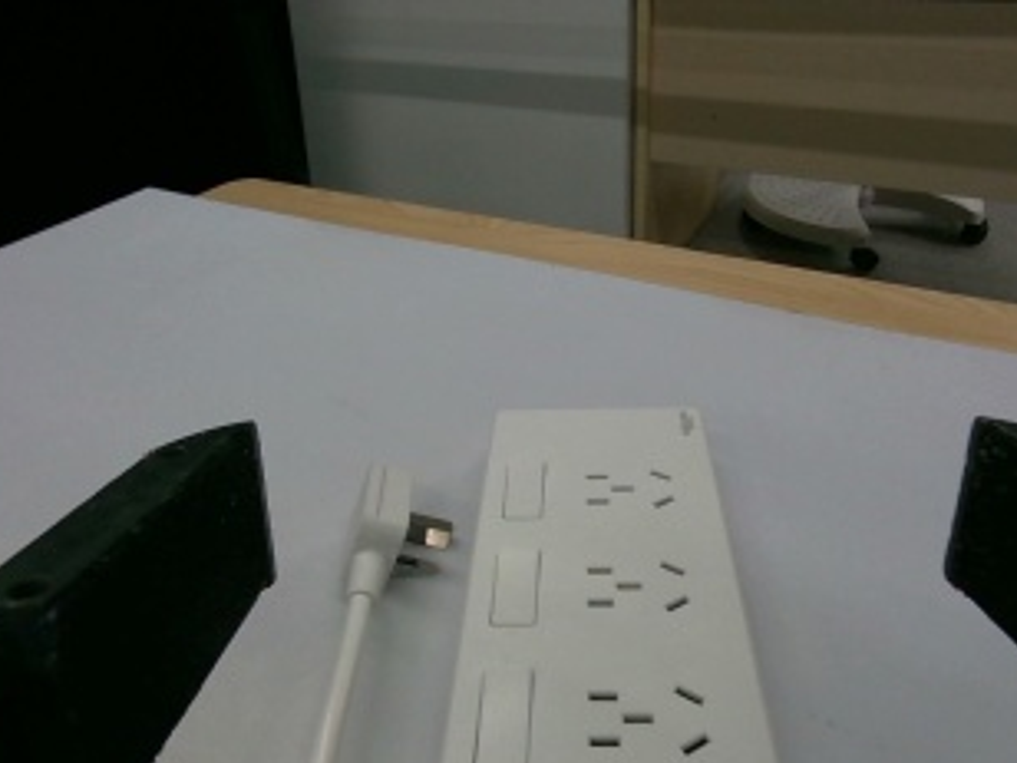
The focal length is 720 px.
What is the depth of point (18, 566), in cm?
6.1
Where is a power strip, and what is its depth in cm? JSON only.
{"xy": [605, 685], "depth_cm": 19.6}
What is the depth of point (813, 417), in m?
0.324
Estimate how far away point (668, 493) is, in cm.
25.5
